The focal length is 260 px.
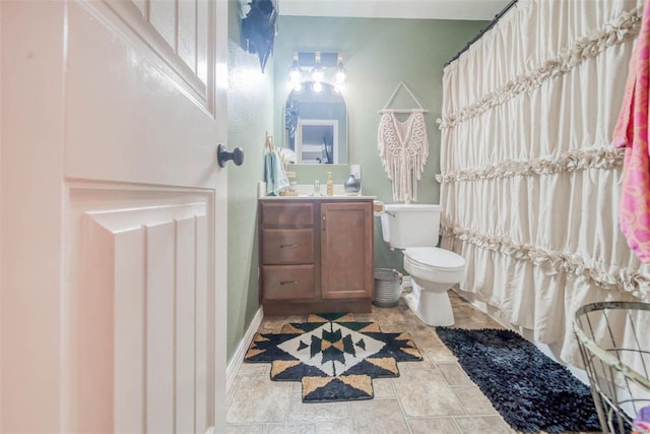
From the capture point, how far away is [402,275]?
2.38m

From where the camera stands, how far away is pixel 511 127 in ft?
5.08

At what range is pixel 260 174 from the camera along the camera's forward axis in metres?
1.78

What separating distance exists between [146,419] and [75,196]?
13.1 inches

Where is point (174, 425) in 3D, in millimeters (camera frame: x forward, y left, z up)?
(451, 262, -361)

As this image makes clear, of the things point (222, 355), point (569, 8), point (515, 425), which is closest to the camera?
point (222, 355)

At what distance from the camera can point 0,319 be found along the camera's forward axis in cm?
24

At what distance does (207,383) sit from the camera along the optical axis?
0.61m

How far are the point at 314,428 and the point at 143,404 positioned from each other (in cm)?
81

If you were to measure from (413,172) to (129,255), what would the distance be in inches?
93.1

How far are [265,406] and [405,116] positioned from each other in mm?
2374

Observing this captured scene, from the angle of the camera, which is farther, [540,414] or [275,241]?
[275,241]

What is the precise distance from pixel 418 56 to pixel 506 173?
4.83 ft

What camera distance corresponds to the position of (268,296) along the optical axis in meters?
1.75

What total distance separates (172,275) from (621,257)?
4.88 ft

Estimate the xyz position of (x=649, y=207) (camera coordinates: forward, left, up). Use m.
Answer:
(0.77, -0.96, 0.03)

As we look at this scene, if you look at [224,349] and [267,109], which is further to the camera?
[267,109]

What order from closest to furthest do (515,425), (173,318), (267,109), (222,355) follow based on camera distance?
1. (173,318)
2. (222,355)
3. (515,425)
4. (267,109)

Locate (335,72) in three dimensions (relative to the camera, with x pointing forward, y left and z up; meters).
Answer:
(2.33, -0.10, 1.29)

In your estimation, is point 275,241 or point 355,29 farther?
point 355,29

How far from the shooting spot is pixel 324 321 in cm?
175

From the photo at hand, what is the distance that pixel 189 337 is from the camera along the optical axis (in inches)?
20.1

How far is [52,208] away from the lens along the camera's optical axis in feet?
0.82
